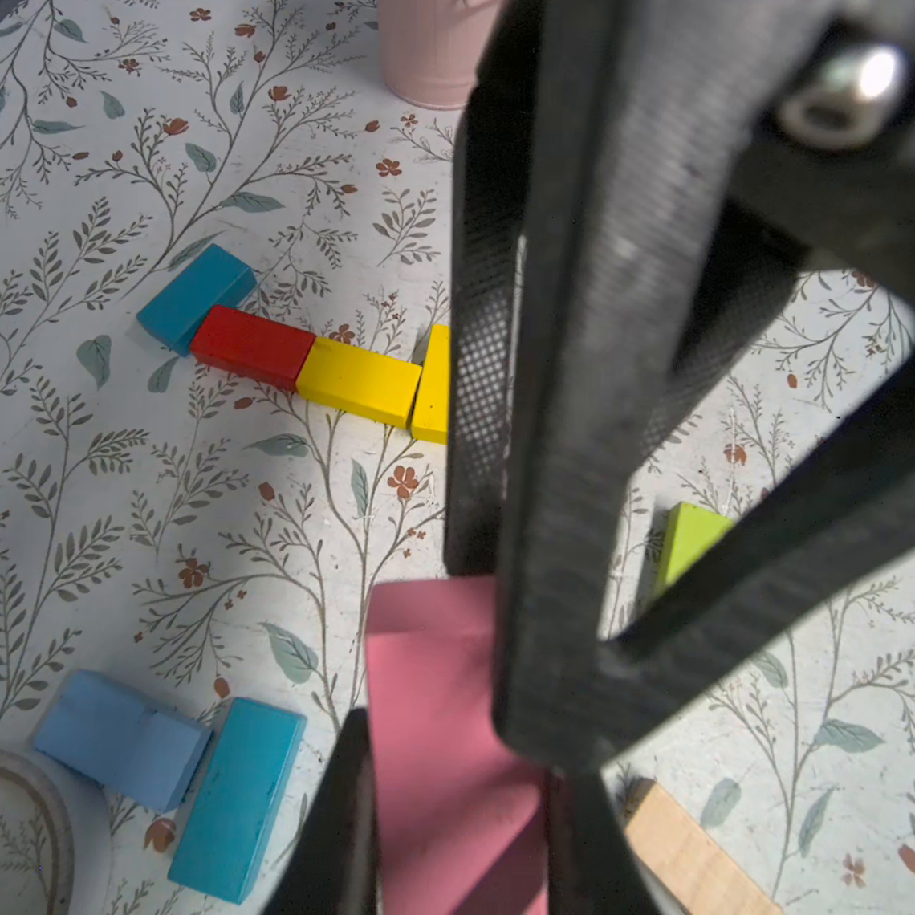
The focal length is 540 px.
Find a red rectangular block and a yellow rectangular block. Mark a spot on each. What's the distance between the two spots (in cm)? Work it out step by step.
Red rectangular block: pixel (254, 342), depth ≈ 28.9 cm
Yellow rectangular block: pixel (359, 380), depth ≈ 28.3 cm
Difference in the image plane ≈ 6.1 cm
Depth difference = 28.9 - 28.3 = 0.6 cm
Straight-line distance = √(difference in the image plane² + depth difference²) = √(6.1² + 0.6²) = 6.1 cm
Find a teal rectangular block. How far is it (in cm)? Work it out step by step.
Location: (194, 300)
Edge pixels: (157, 339), (239, 260)
Apparent size = √((239 - 157)² + (339 - 260)²) = 114 px
True size ≈ 6.1 cm
Depth = focal length · true size / apparent size = 540 · 6.1 / 114 = 28.9 cm
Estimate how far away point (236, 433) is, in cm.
28.4
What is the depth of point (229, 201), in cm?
34.7
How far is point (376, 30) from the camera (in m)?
0.422
